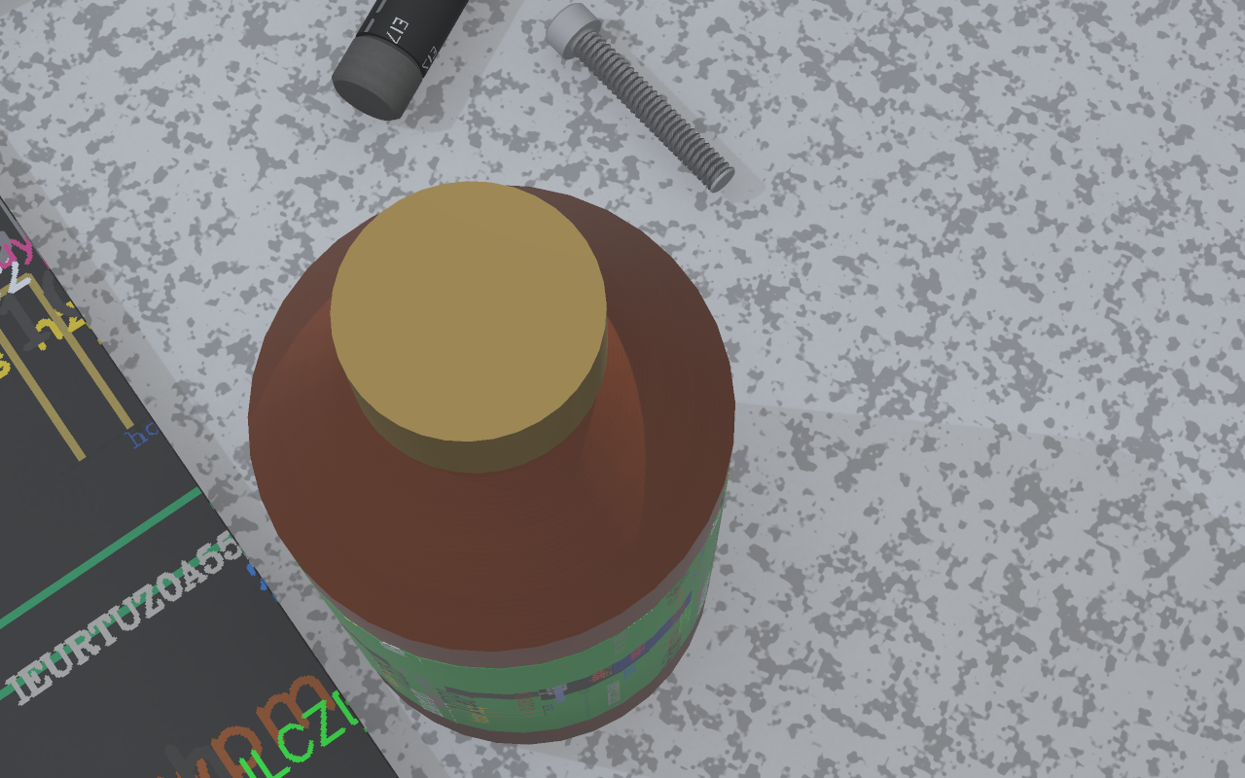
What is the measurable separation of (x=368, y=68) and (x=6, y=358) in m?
0.078

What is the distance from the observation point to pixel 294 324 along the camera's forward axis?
254 mm

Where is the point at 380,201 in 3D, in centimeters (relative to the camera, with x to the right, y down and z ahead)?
(-4.3, -3.3, 35.9)

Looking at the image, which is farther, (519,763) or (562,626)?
(519,763)

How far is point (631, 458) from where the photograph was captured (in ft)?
0.788

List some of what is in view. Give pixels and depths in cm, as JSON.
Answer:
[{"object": "bottle", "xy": [500, 454], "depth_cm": 22.3}]

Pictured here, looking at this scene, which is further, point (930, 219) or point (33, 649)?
point (930, 219)

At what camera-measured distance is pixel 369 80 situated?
1.150ft

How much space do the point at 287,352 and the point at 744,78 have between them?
0.140 metres

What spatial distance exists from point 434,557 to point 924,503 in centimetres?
12.6

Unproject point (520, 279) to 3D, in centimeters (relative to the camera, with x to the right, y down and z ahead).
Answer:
(-1.1, -1.2, 22.2)

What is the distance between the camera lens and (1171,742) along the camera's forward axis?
330mm

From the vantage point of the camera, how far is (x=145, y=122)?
0.364 metres

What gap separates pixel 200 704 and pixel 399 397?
0.122 meters

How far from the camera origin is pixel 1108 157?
1.184 ft

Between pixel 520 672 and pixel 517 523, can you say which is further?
pixel 520 672

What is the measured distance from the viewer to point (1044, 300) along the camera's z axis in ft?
1.157

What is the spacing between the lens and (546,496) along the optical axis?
23.5 cm
